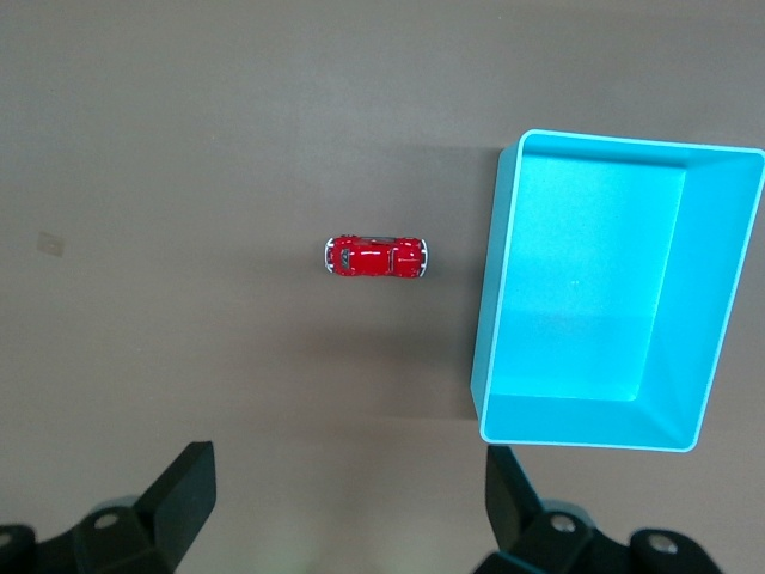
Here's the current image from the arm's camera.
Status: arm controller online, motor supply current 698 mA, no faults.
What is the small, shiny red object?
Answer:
It is a toy car.
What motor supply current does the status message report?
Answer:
698 mA
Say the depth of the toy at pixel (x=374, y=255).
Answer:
Estimated at 49.4 centimetres.
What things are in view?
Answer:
A toy car, a blue bin and two black gripper fingers
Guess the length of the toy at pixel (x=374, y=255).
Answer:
Probably 11.3 centimetres.
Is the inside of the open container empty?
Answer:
Yes, it's empty
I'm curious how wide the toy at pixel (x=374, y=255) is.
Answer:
4.2 centimetres
